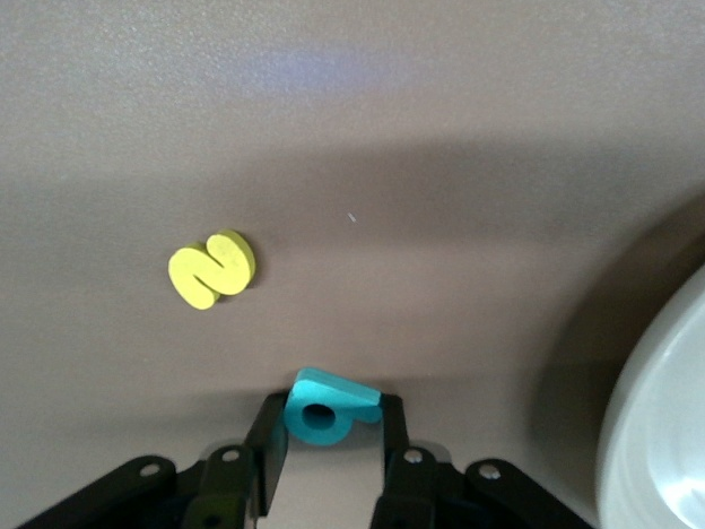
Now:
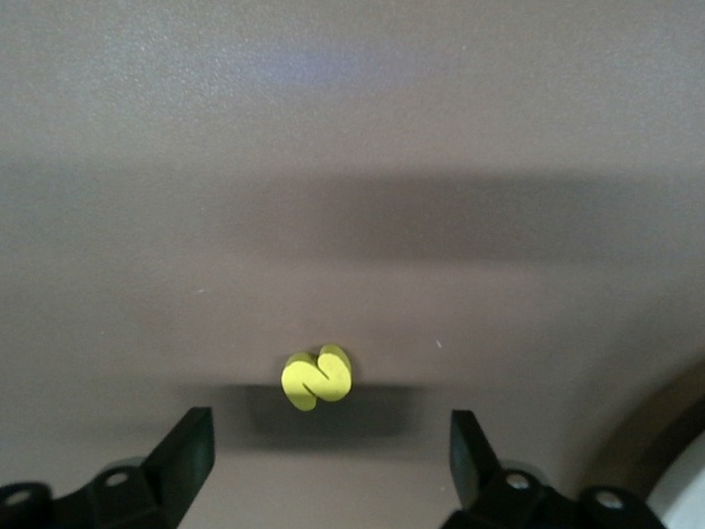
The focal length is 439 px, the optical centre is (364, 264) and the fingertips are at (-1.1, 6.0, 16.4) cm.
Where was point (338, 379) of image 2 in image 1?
[234, 267]
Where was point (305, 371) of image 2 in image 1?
[195, 261]
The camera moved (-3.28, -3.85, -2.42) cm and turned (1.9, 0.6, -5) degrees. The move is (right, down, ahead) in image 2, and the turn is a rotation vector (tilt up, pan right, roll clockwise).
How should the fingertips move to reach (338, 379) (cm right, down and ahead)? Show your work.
Same point in image 1: (234, 267)
Lens distortion: small
Corrected for the turn = (234, 267) rotated by (-1.9, -0.6, 5) degrees = (229, 270)
Disparity in x = 229 − 338 = -109 px
Pixels from centre = 229 − 364 = -135 px
Depth = (focal length × move right − pixels from centre × move ahead) ÷ disparity = (439 × (-3.28) − (-135) × (-2.42)) ÷ (-109) = (-1439.92 − 326.7) ÷ (-109) = -1766.62 ÷ (-109) = 16.2 cm
Right of the camera = (x − centre x) × depth ÷ focal length = (338 − 364) × 16.2 ÷ 439 = -1.0 cm
Down from the camera = (y − centre y) × depth ÷ focal length = (379 − 264) × 16.2 ÷ 439 = 4.2 cm
Offset = (right, down, depth) − fingertips = (-1.0, 4.2, 16.2) − (-1.1, 6.0, 16.4) = (0.1, -1.8, -0.2) cm
Between the fingers? maybe
